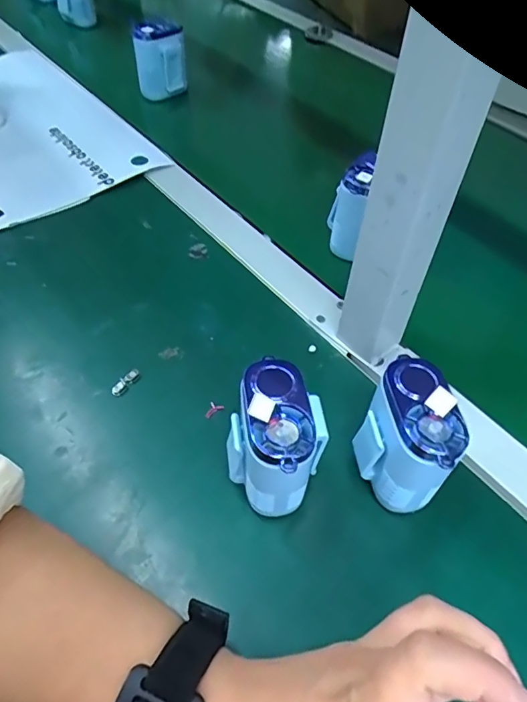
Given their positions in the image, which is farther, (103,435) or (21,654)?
(103,435)

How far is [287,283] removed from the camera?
453mm

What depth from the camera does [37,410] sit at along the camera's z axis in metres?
0.364

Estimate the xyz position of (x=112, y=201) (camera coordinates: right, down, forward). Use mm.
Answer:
(-160, -158, 523)

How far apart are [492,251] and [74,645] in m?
0.478

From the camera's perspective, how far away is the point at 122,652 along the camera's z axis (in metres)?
0.216

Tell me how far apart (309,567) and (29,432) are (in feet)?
0.703

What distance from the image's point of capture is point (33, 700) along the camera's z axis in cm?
21.6

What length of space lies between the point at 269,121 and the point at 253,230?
1.012 m

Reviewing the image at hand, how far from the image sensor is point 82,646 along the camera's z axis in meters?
0.219

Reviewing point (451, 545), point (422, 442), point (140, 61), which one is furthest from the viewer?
point (140, 61)

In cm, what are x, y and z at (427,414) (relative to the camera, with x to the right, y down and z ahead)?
(9.1, 3.5, 27.6)

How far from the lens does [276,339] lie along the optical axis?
16.05 inches

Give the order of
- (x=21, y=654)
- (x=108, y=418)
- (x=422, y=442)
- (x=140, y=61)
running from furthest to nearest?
(x=140, y=61) > (x=108, y=418) > (x=422, y=442) > (x=21, y=654)

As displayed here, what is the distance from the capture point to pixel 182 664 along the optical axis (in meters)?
0.216

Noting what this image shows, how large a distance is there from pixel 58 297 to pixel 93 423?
0.437 ft

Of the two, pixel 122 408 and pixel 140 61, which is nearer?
pixel 122 408

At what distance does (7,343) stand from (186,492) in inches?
8.13

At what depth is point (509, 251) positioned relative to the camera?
1.617 ft

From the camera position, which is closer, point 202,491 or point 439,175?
point 439,175

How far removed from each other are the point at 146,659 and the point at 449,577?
7.71 inches

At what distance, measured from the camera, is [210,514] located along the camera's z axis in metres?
0.317

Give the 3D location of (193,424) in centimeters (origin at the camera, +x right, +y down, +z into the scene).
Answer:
(-5.1, 5.4, 35.9)
